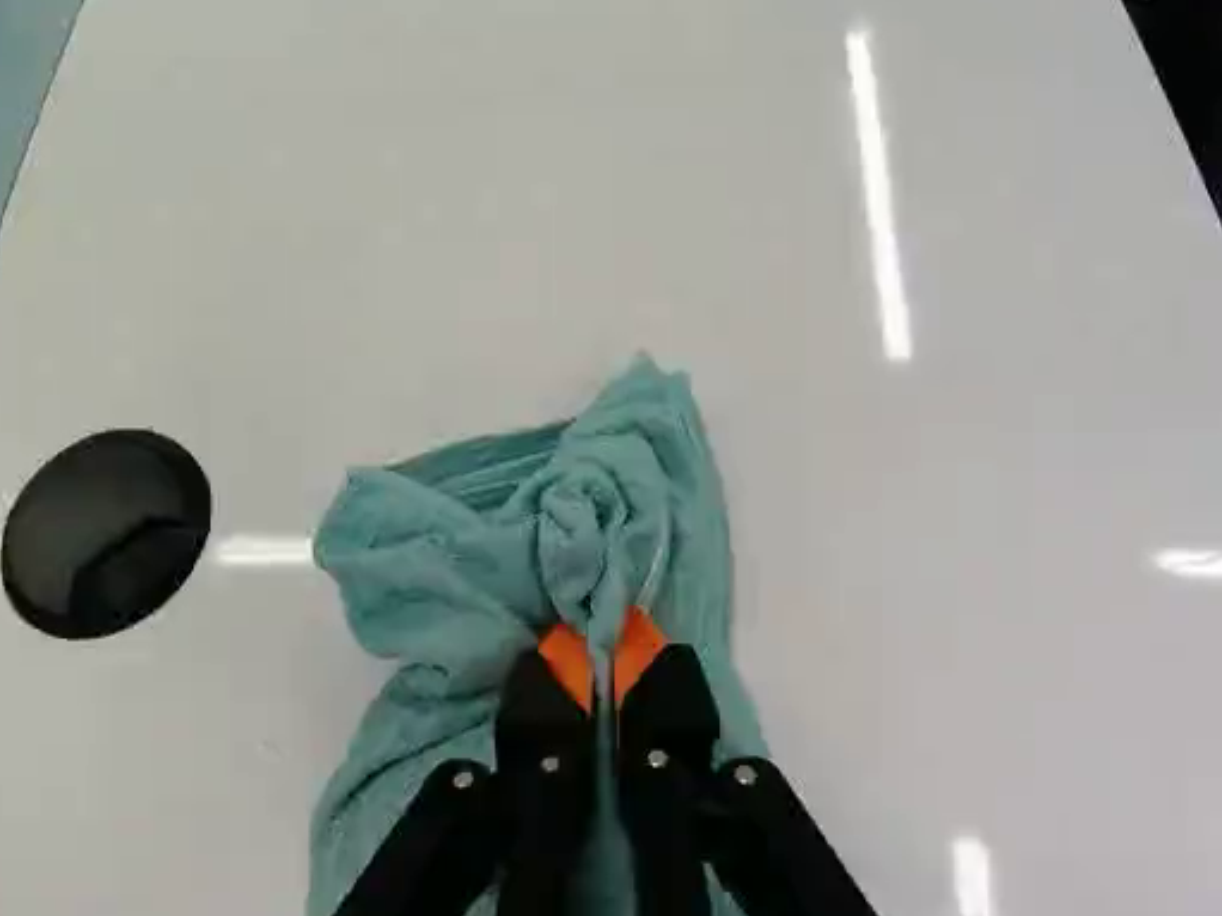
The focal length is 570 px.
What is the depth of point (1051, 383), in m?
0.239
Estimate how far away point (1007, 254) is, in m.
0.256
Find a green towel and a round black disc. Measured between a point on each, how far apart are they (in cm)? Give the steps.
Green towel: pixel (438, 584), depth ≈ 17.2 cm
Round black disc: pixel (106, 534), depth ≈ 23.2 cm
Offset across the image ≈ 15.4 cm
Depth offset = 23.2 - 17.2 = 6.0 cm
Distance = sqrt(offset across the image^2 + depth offset^2) = sqrt(15.4^2 + 6.0^2) = 16.5 cm
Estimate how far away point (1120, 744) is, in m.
0.201
